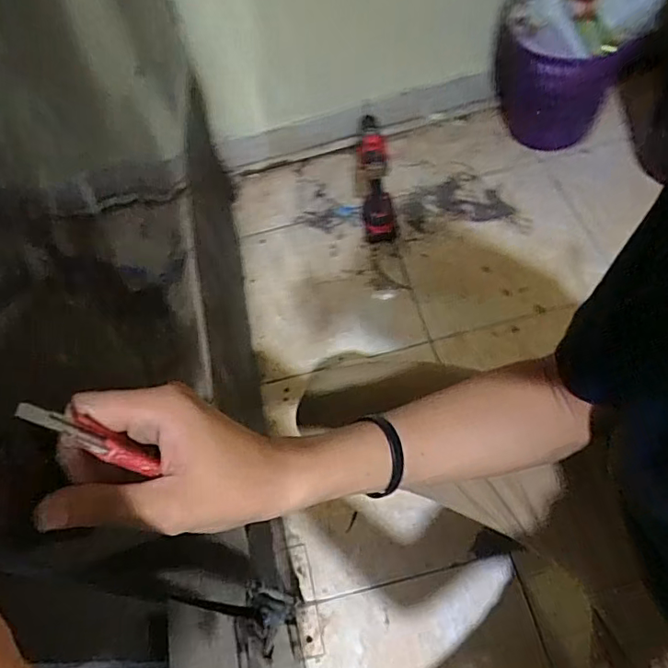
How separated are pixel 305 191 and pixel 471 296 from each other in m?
0.549

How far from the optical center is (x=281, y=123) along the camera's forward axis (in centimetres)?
136.4

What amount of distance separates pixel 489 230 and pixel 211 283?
664 mm

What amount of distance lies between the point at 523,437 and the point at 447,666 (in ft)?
1.894

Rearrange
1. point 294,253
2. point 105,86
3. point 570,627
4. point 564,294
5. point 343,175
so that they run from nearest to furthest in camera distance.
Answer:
1. point 570,627
2. point 105,86
3. point 564,294
4. point 294,253
5. point 343,175

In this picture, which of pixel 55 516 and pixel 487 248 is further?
pixel 487 248

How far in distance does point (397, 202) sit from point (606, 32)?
55.6 cm

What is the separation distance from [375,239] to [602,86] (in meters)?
0.646

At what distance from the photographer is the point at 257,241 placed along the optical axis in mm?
1310

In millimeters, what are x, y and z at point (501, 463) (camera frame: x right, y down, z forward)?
(125, 96, 394)

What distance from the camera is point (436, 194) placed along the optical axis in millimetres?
1335

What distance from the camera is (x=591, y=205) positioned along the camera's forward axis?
1.247 metres

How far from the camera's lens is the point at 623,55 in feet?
3.926

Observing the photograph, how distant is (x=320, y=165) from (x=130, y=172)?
501 millimetres

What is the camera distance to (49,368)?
3.737 ft

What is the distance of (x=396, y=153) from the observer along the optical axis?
1.419 meters

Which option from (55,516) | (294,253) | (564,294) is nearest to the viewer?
(55,516)

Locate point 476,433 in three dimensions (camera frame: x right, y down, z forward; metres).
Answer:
(0.103, 0.073, 0.384)

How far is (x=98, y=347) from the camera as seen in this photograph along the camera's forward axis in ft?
3.849

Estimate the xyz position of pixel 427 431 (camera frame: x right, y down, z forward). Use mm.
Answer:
(67, 69, 377)

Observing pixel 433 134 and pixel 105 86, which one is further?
pixel 433 134

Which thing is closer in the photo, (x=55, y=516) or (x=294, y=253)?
(x=55, y=516)

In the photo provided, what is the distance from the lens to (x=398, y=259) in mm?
1219
